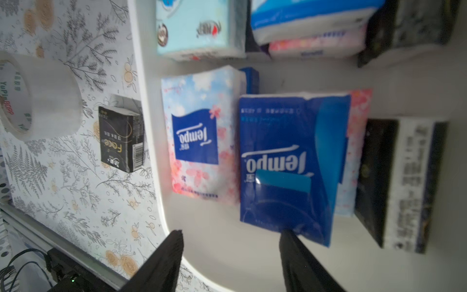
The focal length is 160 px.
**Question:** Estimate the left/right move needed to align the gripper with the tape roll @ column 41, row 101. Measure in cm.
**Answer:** left by 22.0 cm

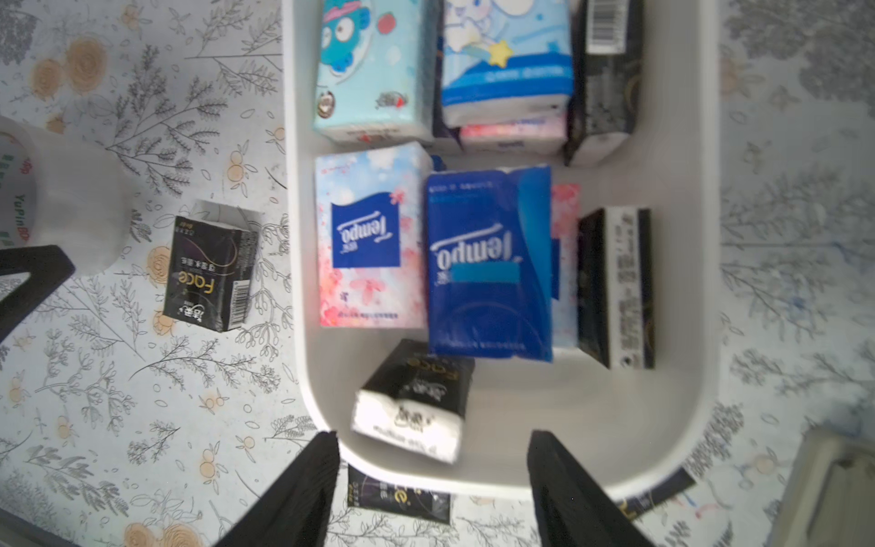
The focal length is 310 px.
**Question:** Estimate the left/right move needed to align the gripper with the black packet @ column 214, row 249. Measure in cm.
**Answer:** left by 13.9 cm

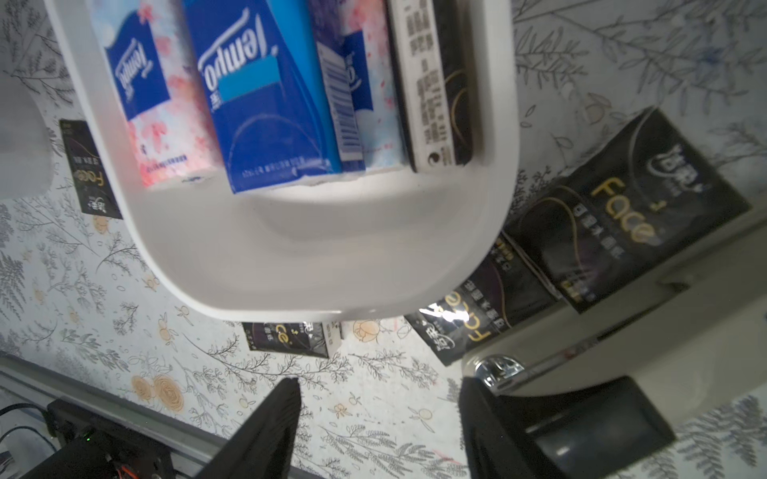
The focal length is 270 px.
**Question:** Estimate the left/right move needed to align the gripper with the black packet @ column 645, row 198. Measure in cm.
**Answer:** right by 9.5 cm

